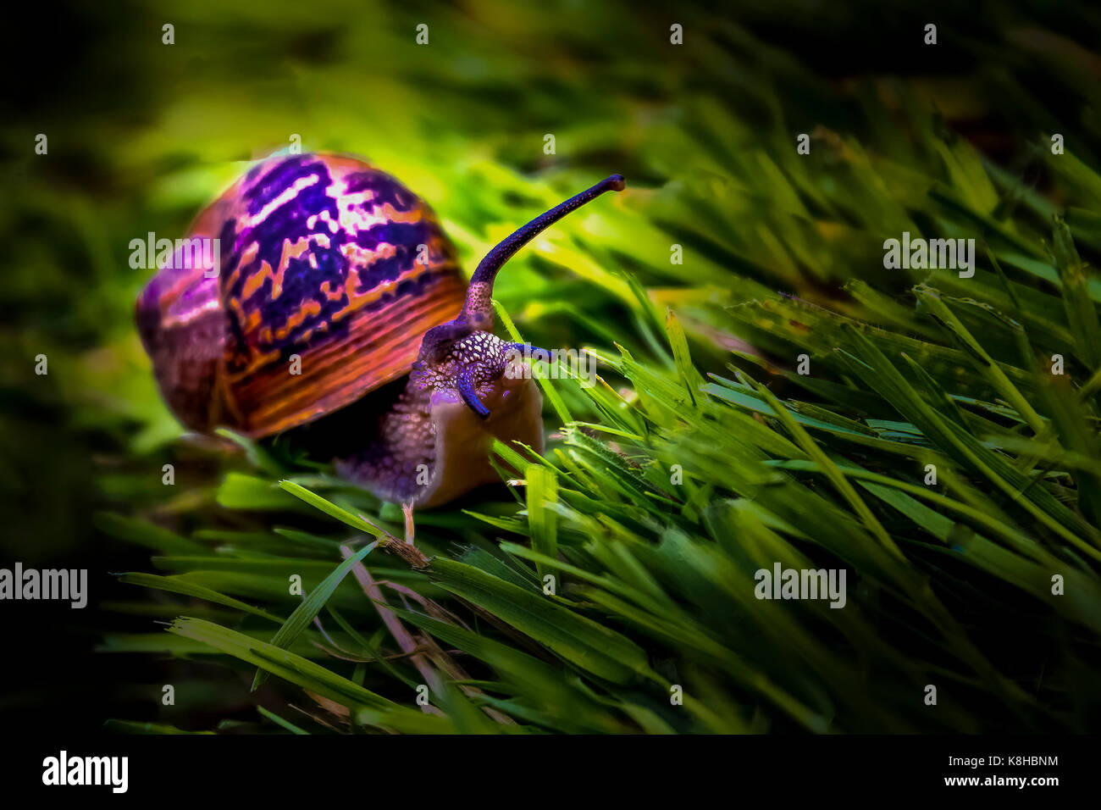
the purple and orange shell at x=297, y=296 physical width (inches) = 1
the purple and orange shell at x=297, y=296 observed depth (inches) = 3
